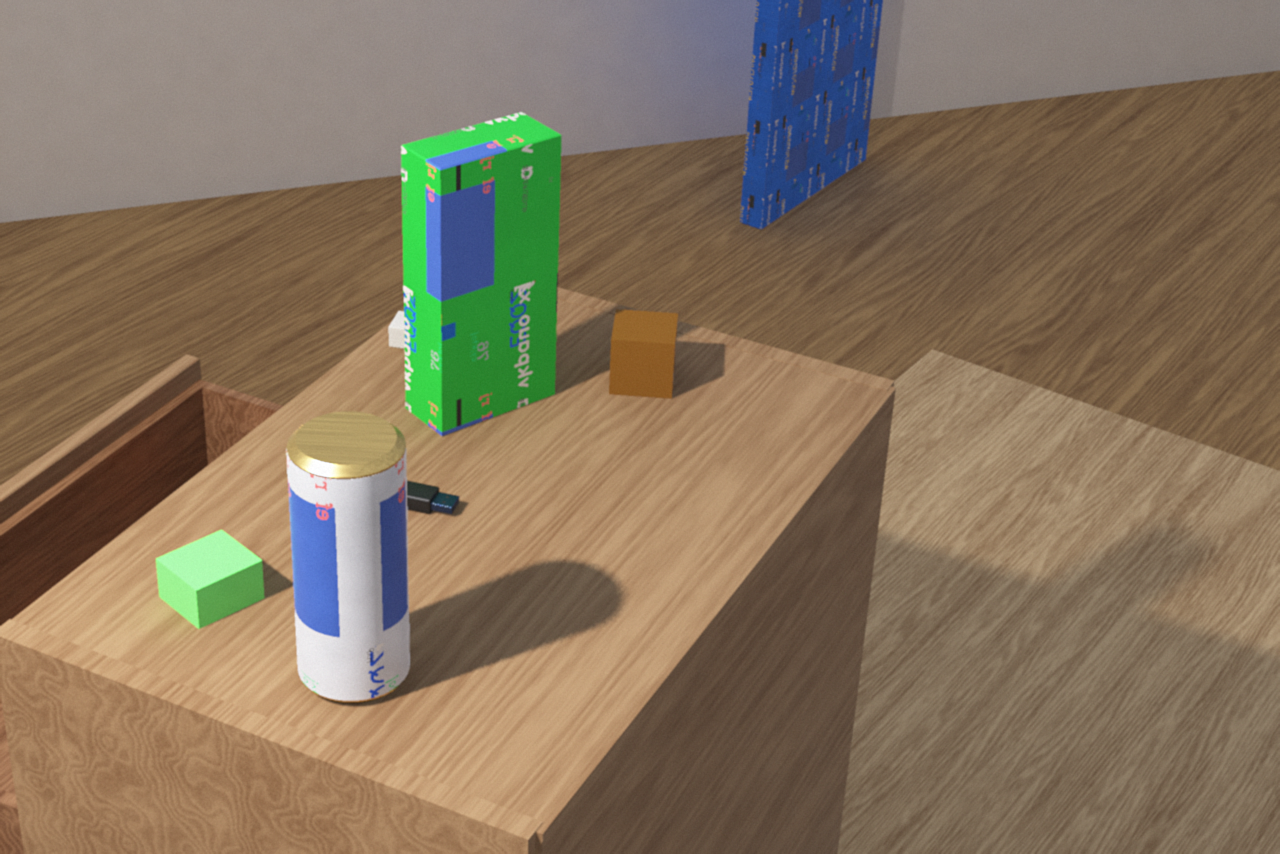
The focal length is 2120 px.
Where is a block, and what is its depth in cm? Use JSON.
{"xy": [210, 579], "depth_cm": 103.8}
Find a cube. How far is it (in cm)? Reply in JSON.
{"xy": [643, 353], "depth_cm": 123.3}
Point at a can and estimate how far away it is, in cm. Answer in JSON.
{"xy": [350, 555], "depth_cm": 95.0}
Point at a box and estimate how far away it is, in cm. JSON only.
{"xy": [480, 270], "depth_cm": 116.4}
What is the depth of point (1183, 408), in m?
3.77
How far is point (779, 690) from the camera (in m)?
1.22
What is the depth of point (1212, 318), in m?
4.07
